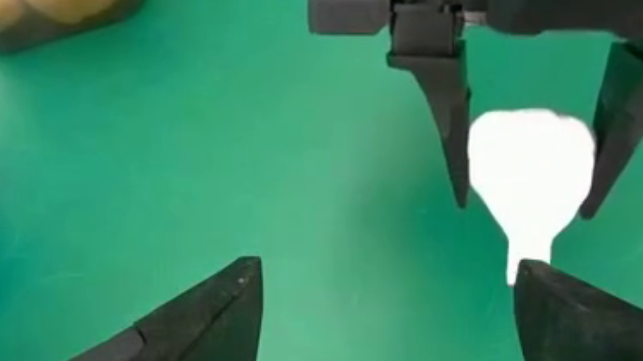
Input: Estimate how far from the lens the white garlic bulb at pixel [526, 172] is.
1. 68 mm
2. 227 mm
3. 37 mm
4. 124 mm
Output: 2
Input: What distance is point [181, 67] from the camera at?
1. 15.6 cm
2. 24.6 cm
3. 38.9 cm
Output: 3
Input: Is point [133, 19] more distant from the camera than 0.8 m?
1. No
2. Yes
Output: 1
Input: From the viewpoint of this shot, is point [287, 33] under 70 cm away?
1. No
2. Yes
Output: 2
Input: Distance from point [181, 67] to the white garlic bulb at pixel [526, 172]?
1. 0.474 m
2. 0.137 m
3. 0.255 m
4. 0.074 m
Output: 3
